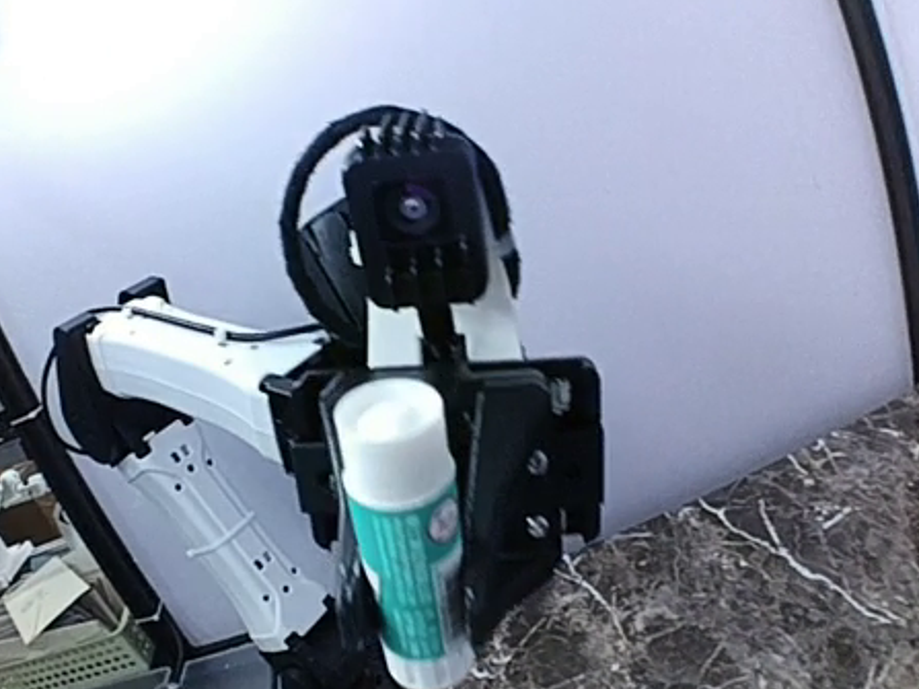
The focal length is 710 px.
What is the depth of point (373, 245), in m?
0.198
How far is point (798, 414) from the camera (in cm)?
74.7
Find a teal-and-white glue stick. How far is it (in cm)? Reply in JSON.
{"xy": [397, 465], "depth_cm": 13.2}
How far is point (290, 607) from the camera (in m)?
0.526
